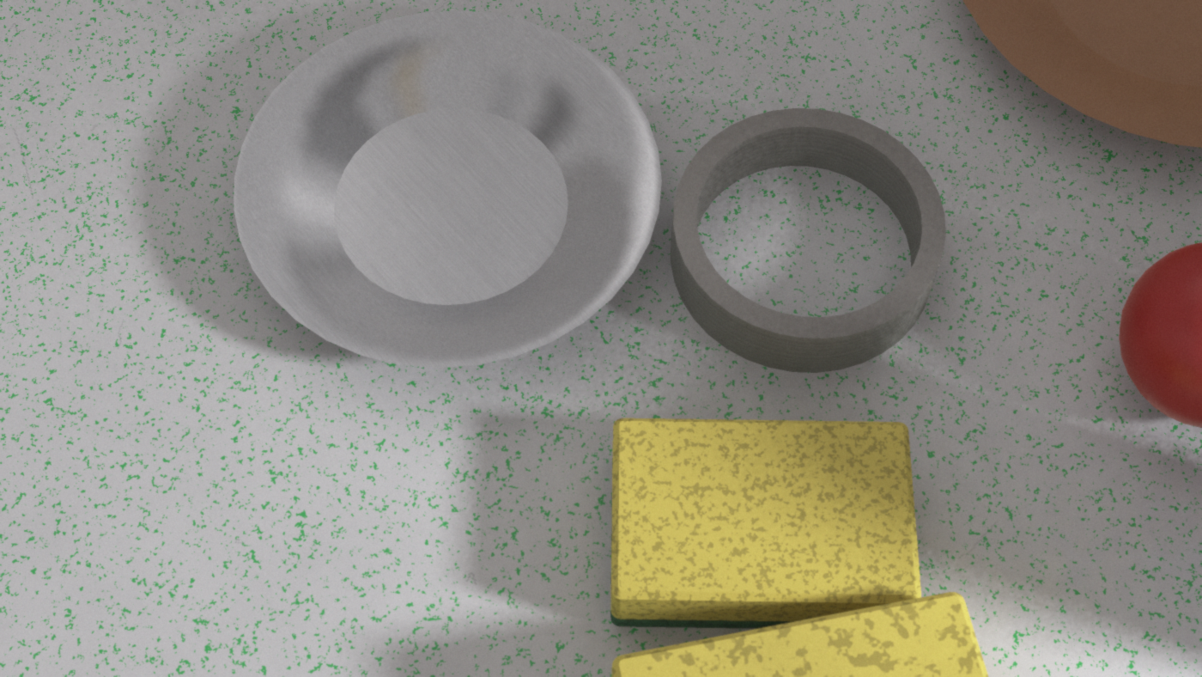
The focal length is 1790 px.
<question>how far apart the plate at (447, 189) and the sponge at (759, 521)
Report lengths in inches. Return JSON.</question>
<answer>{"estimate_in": 6.8}</answer>
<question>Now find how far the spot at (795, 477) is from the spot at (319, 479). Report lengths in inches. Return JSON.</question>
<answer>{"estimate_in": 6.1}</answer>
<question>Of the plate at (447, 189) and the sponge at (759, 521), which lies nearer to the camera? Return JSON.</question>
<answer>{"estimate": "sponge"}</answer>
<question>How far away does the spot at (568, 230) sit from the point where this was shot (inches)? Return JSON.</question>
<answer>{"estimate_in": 24.5}</answer>
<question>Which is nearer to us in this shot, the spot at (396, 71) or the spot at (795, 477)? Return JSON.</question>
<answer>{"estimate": "spot at (795, 477)"}</answer>
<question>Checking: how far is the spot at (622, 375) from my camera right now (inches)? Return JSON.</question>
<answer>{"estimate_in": 23.6}</answer>
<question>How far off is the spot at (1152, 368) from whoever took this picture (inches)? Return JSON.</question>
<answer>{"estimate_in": 22.1}</answer>
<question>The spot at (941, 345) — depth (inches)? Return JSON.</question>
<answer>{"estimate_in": 23.9}</answer>
